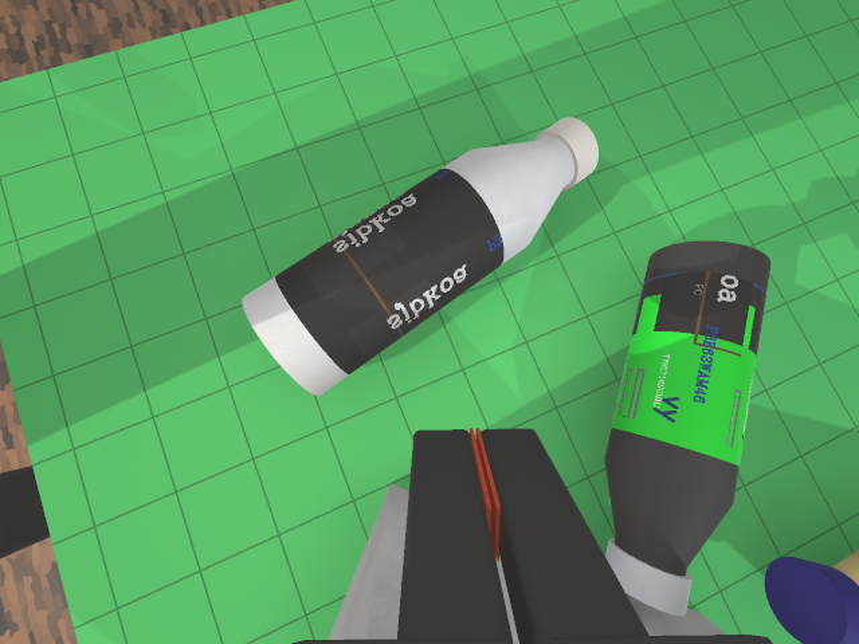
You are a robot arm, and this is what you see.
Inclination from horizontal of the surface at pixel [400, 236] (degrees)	6°
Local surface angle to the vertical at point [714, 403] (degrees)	82°
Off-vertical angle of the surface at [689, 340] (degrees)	52°
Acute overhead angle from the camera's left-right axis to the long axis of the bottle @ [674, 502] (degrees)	72°
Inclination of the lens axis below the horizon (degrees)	80°
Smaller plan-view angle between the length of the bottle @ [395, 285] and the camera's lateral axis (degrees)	37°
